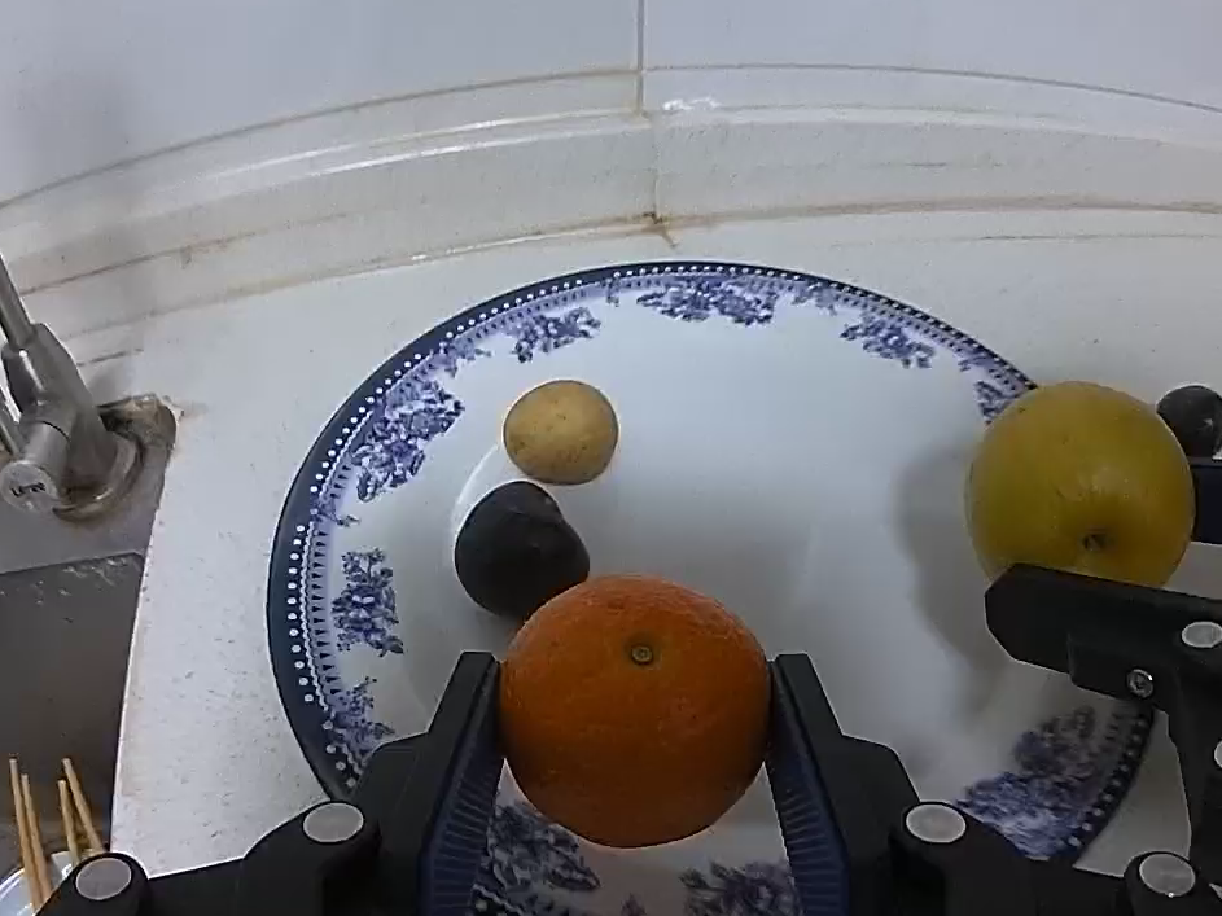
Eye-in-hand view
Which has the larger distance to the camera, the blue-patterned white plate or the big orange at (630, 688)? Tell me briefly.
The blue-patterned white plate, by depth.

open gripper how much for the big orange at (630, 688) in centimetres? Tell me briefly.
The big orange at (630, 688): about 3.6cm.

